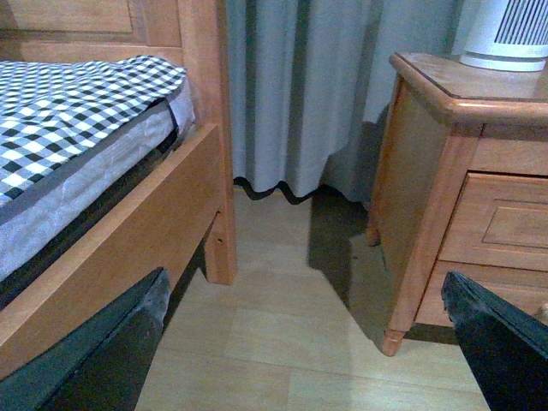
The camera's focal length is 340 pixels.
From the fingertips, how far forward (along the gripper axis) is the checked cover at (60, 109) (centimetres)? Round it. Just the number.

25

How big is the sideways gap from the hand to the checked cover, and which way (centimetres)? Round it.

21 left

